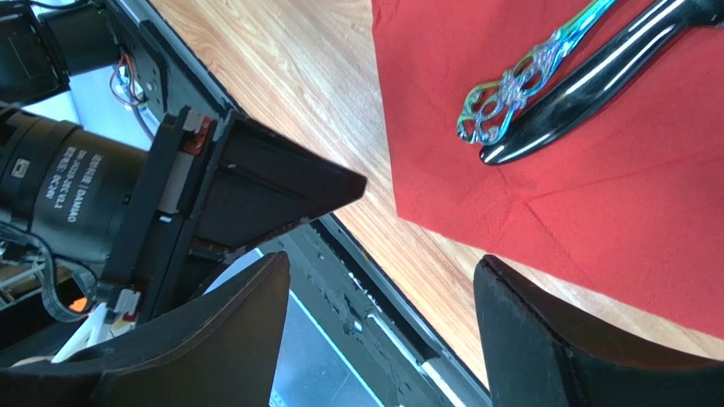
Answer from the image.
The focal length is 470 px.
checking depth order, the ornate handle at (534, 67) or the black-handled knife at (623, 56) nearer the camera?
The black-handled knife
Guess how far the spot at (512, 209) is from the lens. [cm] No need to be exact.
About 22 centimeters
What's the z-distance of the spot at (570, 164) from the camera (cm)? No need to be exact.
About 19 centimeters
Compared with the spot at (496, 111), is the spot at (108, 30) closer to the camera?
No
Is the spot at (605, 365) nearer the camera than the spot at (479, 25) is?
Yes
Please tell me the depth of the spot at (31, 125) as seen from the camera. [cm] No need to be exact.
About 20 centimeters
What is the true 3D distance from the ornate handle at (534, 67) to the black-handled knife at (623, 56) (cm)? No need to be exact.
About 3 centimeters
